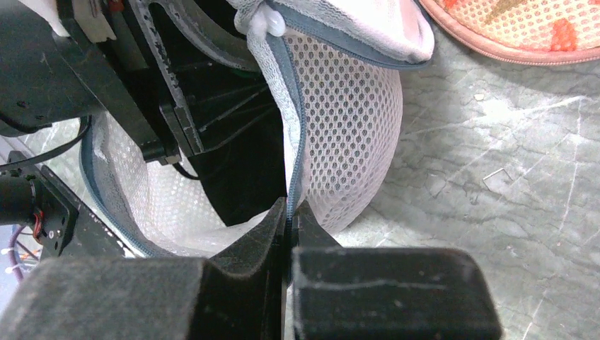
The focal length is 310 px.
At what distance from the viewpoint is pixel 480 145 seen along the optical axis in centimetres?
17.6

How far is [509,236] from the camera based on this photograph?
16.8cm

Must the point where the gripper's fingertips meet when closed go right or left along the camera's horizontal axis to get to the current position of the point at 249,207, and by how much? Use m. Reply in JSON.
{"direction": "left", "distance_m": 0.034}

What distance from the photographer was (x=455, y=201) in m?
0.181

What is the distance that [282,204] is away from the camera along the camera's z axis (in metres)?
0.130

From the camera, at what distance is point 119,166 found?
7.11 inches

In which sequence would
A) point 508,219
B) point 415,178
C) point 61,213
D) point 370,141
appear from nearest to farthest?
point 370,141 < point 508,219 < point 415,178 < point 61,213

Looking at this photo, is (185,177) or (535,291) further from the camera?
(185,177)

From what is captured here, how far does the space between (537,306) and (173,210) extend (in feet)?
0.711

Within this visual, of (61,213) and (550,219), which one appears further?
(61,213)

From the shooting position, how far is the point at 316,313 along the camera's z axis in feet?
0.097

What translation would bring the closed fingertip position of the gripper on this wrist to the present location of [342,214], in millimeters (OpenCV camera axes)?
(25, 6, 12)

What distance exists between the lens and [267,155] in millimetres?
211

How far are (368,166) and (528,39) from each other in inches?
3.80

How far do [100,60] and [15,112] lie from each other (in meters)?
0.047

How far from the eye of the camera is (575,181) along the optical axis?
155 millimetres

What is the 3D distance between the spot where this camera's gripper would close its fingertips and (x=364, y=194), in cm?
3.9

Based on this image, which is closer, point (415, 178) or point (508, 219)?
point (508, 219)

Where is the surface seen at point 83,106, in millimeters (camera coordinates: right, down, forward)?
(-86, -24, 118)

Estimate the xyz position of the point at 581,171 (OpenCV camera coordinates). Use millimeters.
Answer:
(140, 2, 154)

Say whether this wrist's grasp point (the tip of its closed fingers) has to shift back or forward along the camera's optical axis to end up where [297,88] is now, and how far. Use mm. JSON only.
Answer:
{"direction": "back", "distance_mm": 41}

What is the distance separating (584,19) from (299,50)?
122 millimetres

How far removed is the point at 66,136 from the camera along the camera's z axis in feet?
1.318

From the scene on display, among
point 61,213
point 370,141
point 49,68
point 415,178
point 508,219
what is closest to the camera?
point 49,68

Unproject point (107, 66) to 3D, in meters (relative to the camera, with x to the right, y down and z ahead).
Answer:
(-0.063, -0.032, 0.096)

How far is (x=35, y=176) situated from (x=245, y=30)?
465 mm

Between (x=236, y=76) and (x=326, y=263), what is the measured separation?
125 mm
